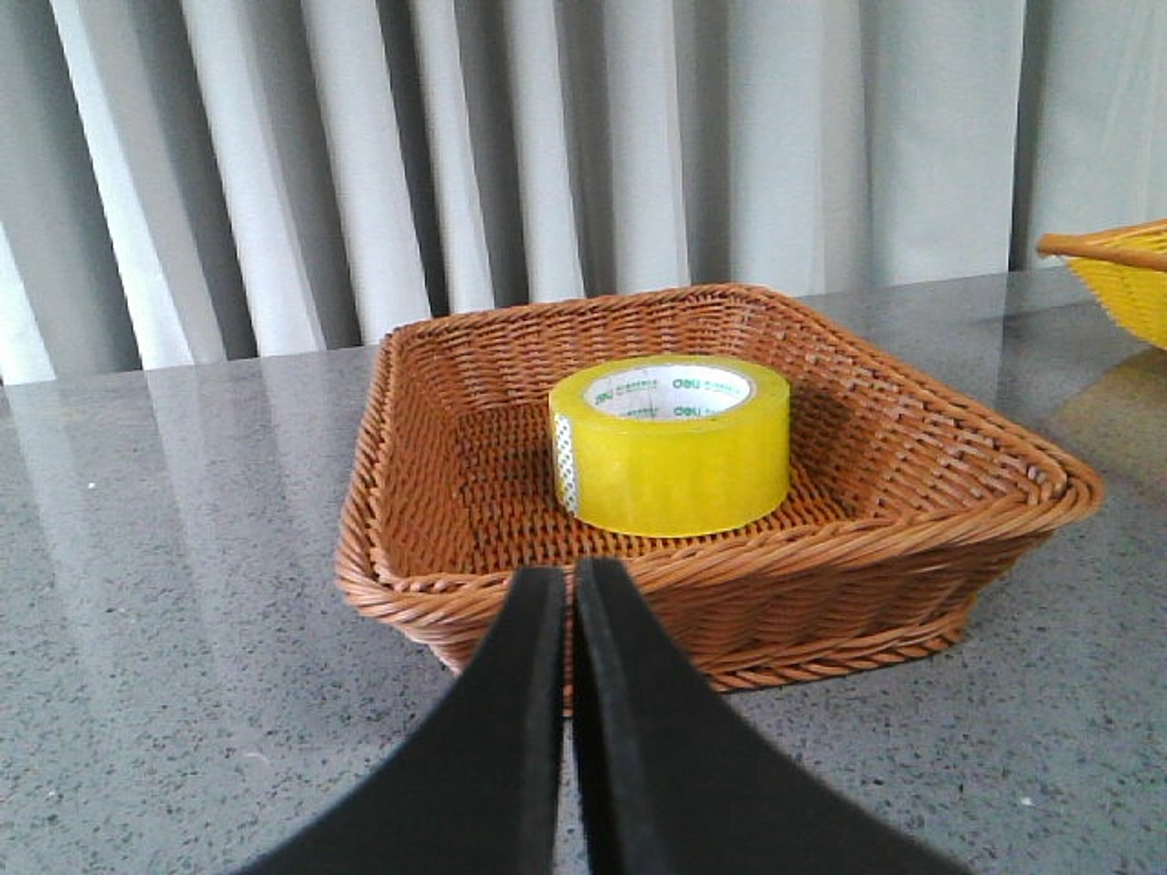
1. If the photo were mistakenly rotated 180 degrees and then flipped left-to-right, which side of centre would the brown wicker basket at pixel (921, 493) be on, left or right?
right
2. Say someone nudges the brown wicker basket at pixel (921, 493) straight away from the middle of the picture. Would it slide right or left?
right
3. From the middle of the image, which direction, right or left, should a sideways sweep go so that it reaches the border having never met the yellow basket at pixel (1120, 263)?
left
